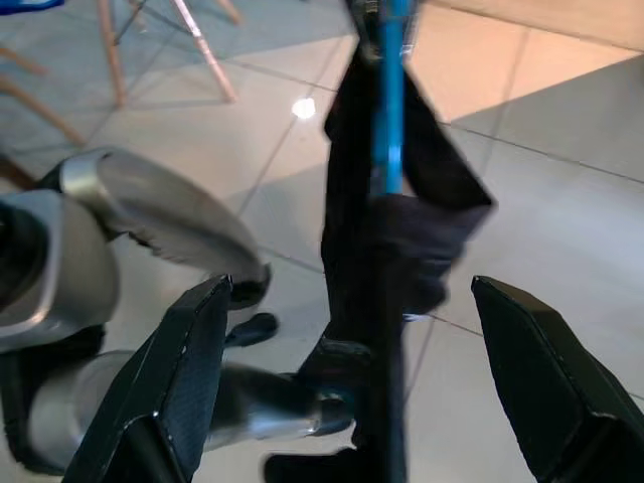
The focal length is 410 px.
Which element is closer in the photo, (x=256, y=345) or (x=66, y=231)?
(x=66, y=231)

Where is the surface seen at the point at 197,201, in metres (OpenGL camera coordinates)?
(-0.139, 0.038, -0.458)

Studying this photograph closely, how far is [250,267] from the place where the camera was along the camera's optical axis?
1.918 feet

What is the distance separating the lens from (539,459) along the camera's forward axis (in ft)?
0.257

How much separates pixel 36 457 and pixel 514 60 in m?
1.305

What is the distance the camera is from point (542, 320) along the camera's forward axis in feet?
0.274

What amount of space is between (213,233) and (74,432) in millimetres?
244

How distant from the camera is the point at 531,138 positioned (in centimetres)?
105.0

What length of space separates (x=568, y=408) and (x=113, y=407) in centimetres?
8.0

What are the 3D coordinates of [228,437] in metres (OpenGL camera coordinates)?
(-0.089, -0.195, -0.392)

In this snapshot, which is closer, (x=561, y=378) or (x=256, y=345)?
(x=561, y=378)

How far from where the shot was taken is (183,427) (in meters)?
0.073

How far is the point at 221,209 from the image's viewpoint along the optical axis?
1.657 feet

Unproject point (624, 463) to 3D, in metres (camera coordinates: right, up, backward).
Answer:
(0.051, -0.039, -0.069)

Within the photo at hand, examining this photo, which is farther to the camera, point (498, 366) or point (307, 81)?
point (307, 81)

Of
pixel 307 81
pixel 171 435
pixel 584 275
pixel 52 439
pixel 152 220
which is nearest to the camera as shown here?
pixel 171 435

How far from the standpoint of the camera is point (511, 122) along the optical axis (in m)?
1.074

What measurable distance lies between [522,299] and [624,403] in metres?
0.031

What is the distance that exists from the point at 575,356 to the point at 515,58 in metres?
1.290

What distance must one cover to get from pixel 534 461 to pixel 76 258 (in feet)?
1.029

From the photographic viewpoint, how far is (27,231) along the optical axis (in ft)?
0.902

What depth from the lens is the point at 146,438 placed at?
6.6cm

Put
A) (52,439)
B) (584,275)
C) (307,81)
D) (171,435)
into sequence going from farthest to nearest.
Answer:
(307,81) → (584,275) → (52,439) → (171,435)
